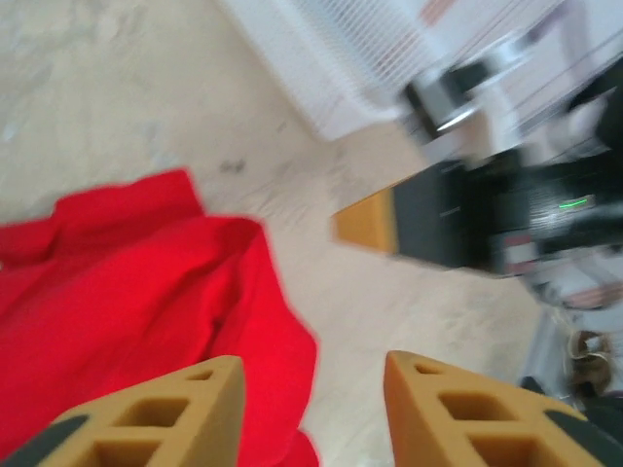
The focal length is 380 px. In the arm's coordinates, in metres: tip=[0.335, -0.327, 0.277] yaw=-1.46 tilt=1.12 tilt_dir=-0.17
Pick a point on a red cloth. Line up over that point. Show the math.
Red cloth: at (130, 287)
Spot straight below the gripper: (136, 440)
Error right in the image ≈ -0.035 m
Error up in the image ≈ 0.091 m
Image right, in the arm's axes = (cos(yaw), sin(yaw)) = (cos(-1.46), sin(-1.46)) = (0.111, -0.994)
Image up, in the arm's axes = (-sin(yaw), cos(yaw)) = (0.994, 0.111)
Move = error right × image right + error up × image up = -0.035 × (0.111, -0.994) + 0.091 × (0.994, 0.111) = (0.087, 0.045) m
Goal = tip + move = (0.335, -0.327) + (0.087, 0.045) = (0.422, -0.282) m
Distance to move = √(0.087² + 0.045²) = 0.098 m
Lined up before moving (within 0.02 m)? 0.098 ≥ 0.02, so no
